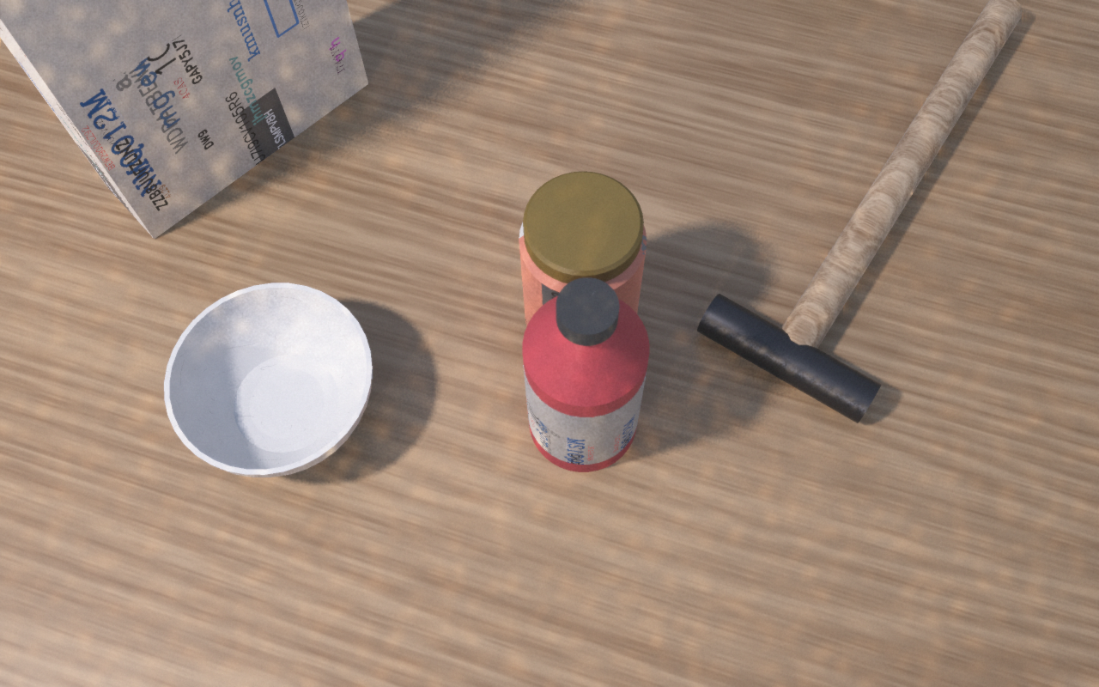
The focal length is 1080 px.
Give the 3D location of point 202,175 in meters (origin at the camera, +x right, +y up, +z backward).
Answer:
(-0.224, 0.108, -0.695)

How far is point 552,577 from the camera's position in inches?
24.08

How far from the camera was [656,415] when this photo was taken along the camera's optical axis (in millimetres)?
651

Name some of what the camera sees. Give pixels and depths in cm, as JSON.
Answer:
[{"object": "hammer", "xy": [861, 239], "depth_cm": 67.0}, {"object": "jar", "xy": [581, 238], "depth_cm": 56.7}]

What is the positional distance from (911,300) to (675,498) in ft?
0.659

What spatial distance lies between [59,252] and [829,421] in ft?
1.649

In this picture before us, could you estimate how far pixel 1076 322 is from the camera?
672mm

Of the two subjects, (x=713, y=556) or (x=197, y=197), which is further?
(x=197, y=197)

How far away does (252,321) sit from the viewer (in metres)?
0.652

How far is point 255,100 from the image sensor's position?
682 millimetres

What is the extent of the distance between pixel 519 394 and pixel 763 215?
20.3cm

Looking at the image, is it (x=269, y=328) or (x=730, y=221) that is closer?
(x=269, y=328)

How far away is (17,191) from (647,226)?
0.422 m

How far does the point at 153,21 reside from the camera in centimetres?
58.0

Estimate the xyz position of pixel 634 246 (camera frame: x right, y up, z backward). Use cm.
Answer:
(4.5, 5.1, -56.5)

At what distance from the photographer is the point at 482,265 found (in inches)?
27.34

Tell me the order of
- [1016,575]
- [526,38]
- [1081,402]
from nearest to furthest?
[1016,575]
[1081,402]
[526,38]

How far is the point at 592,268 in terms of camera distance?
559 mm
